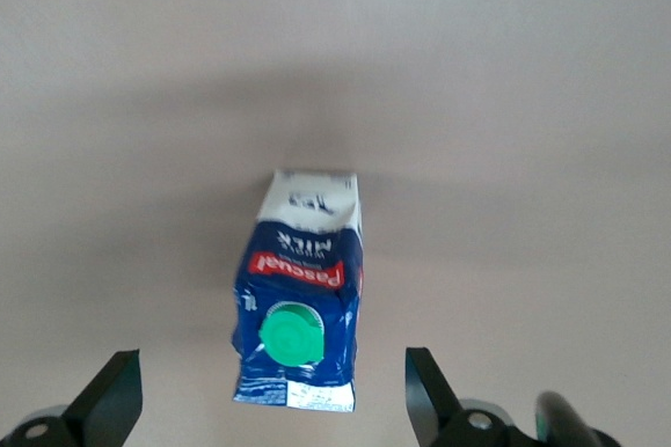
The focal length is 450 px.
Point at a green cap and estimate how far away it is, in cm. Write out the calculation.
Position in the image: (291, 332)
Opposite edges: (292, 303), (292, 366)
Size in pixels = 366 − 303 = 63 px
True size ≈ 3.6 cm
Distance from the camera = focal length × true size / size in pixels = 450 × 3.6 / 63 = 25.7 cm
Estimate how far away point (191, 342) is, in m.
0.490
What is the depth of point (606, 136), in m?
0.382
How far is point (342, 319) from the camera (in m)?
0.250
